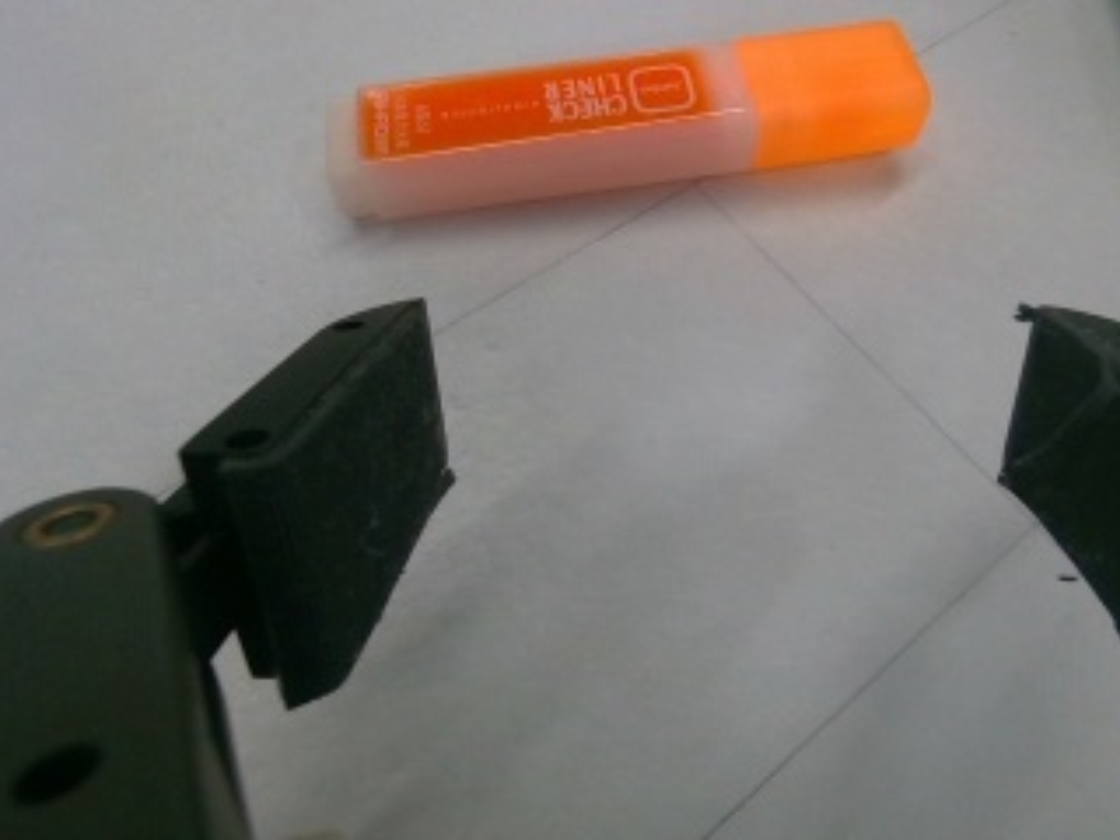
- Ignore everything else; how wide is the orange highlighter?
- 2.4 cm
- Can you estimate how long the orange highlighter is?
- 11.3 cm
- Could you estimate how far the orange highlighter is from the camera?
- 14.5 cm
